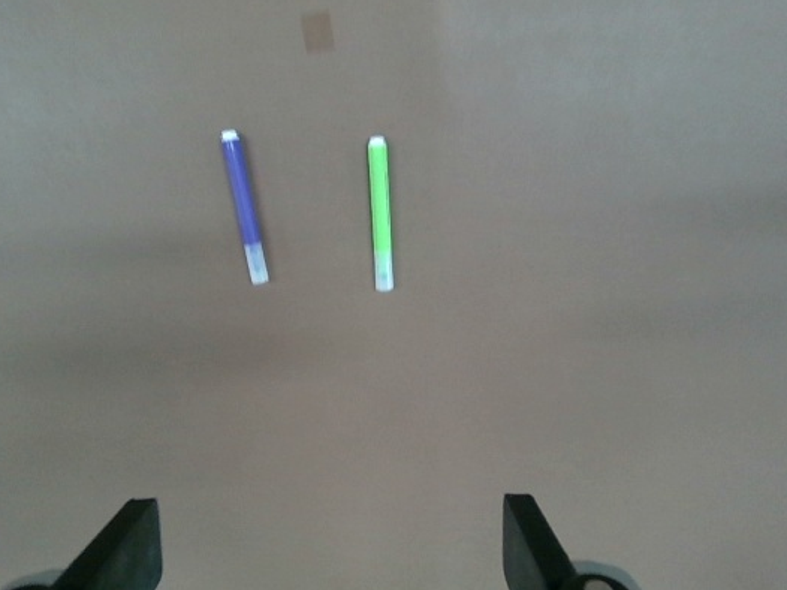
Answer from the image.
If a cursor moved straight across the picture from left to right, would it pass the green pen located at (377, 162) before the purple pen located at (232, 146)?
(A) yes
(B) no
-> (B)
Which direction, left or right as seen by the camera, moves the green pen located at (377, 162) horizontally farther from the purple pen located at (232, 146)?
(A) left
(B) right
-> (B)
